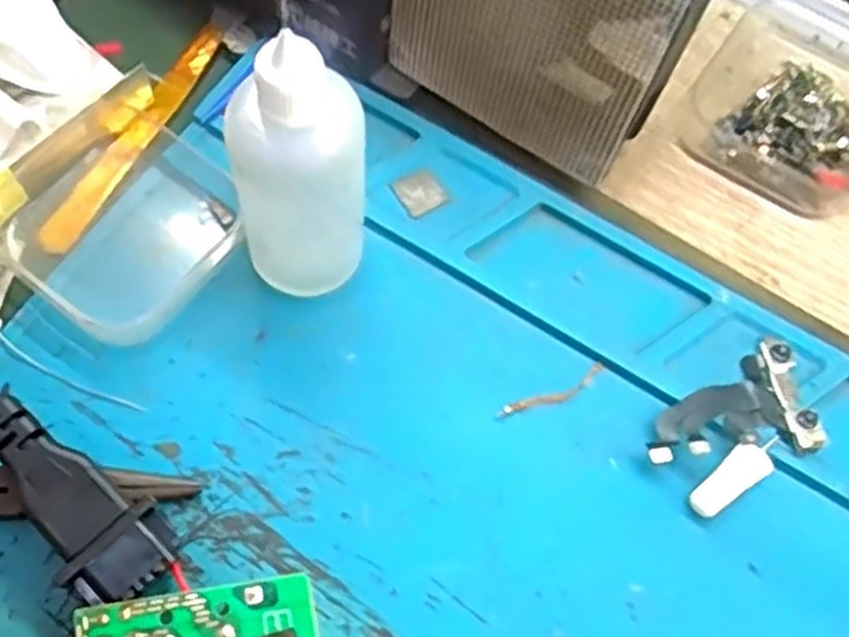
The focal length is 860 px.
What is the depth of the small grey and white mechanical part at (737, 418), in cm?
24.0
